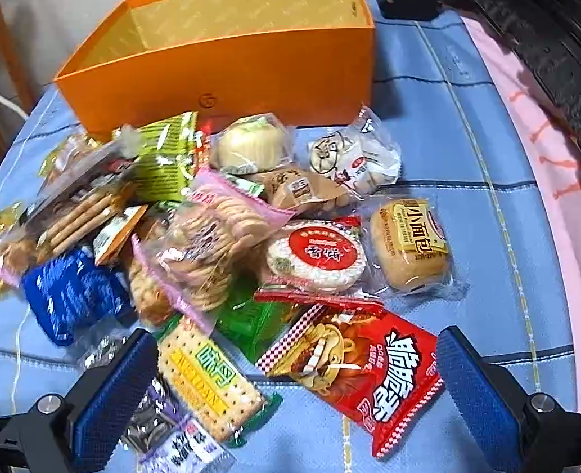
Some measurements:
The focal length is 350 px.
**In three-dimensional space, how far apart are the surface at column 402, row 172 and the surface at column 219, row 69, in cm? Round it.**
roughly 20 cm

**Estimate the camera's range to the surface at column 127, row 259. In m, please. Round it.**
roughly 0.27 m

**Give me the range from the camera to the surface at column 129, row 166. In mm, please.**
roughly 264 mm

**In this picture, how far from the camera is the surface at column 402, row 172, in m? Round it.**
roughly 0.31 m

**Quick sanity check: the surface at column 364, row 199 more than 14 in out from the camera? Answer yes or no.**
no

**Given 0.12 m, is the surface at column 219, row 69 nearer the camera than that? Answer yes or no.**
no

